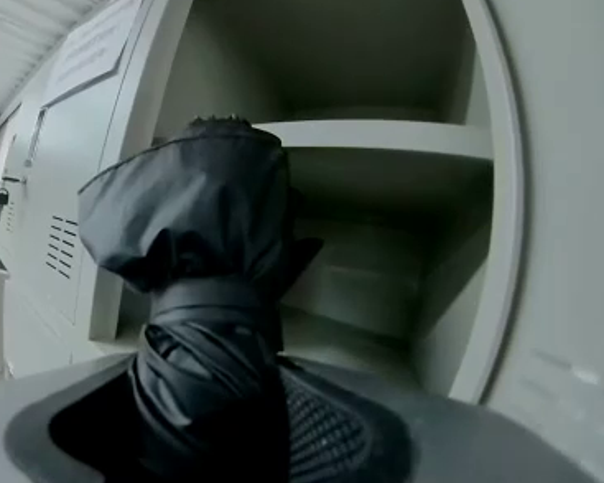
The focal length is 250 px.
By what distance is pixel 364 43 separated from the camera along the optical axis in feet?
0.983

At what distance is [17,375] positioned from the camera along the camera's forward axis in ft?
0.659

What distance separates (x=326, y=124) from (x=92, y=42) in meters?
0.332

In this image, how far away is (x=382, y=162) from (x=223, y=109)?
211mm

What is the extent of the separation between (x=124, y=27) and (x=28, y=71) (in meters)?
3.018

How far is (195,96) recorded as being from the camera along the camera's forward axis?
23.3cm

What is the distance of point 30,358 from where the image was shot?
7.37 inches

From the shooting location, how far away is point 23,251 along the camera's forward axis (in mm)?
204

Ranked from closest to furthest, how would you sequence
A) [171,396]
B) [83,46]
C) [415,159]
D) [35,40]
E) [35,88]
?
[171,396] < [415,159] < [83,46] < [35,88] < [35,40]

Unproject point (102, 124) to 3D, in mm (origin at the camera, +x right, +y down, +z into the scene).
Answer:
(-179, -114, 170)

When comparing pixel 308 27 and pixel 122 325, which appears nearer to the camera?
pixel 122 325

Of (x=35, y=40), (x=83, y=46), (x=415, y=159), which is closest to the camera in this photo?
(x=415, y=159)

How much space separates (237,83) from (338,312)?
436mm

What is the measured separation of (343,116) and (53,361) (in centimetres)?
61.0

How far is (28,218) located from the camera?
20.4 cm

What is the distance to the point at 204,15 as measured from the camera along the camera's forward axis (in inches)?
8.58

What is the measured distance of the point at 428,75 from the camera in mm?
339

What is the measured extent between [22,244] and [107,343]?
9.64 inches

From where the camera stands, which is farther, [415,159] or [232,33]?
[232,33]

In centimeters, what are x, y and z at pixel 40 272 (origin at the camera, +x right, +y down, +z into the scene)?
(-29.7, 4.1, 18.4)

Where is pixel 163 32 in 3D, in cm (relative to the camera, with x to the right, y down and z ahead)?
(-11.7, -20.5, 17.0)

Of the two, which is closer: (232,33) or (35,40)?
(232,33)

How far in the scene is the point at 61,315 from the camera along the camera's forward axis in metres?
0.166
